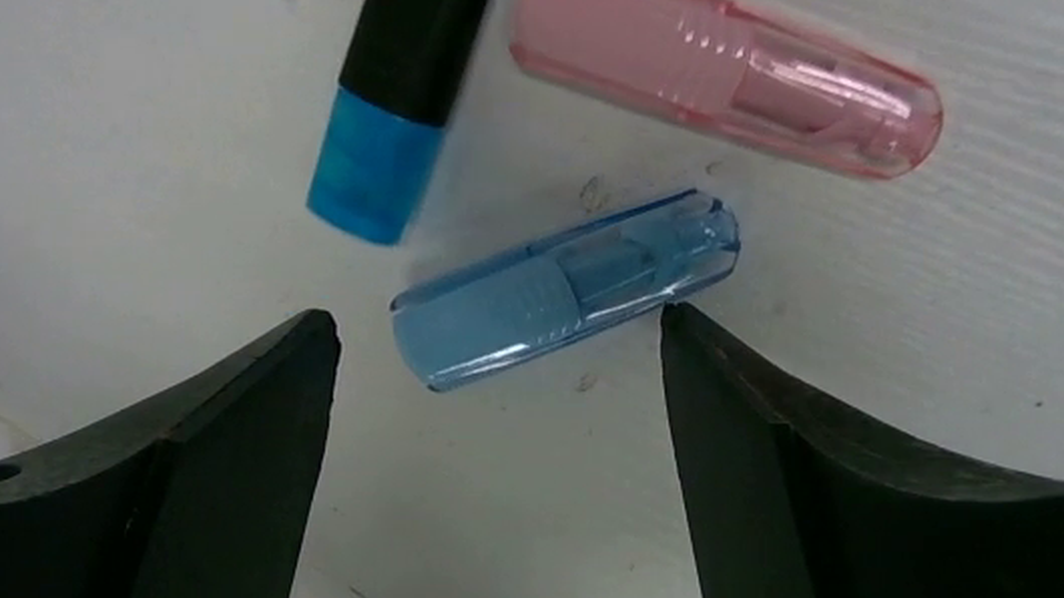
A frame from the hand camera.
The blue cap at (376, 155) has a width of 25 millimetres.
In the comparison between the bright pink cap at (623, 33) and the blue cap at (376, 155), the closer to the camera is the bright pink cap.
The distance from the blue cap at (376, 155) to the bright pink cap at (623, 33) is 62 millimetres.
